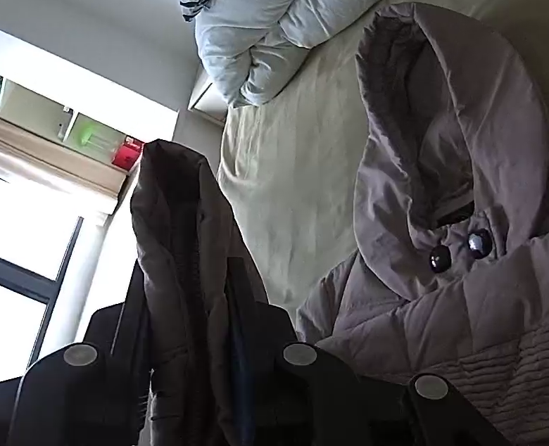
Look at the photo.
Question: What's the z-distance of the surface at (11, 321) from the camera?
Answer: roughly 209.3 cm

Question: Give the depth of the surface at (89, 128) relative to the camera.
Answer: roughly 227.8 cm

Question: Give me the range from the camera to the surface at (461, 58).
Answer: roughly 40.0 cm

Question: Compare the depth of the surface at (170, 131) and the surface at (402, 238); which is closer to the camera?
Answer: the surface at (402, 238)

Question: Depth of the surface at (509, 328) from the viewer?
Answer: roughly 30.8 cm

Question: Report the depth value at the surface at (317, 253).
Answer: roughly 63.9 cm

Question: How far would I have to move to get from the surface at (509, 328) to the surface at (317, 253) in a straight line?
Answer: roughly 35.9 cm

